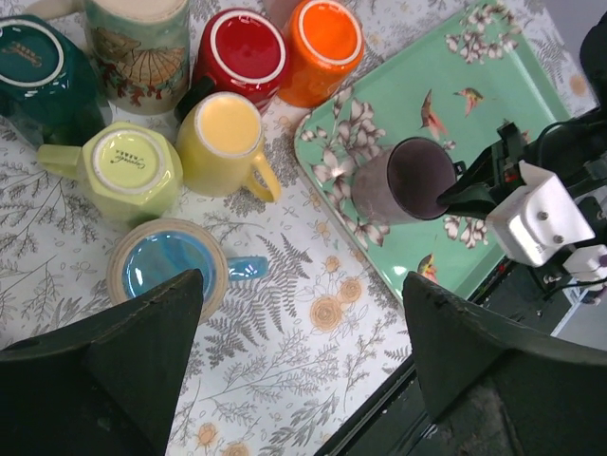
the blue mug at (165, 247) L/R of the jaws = Left.
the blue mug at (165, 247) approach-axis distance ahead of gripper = 8.0 centimetres.
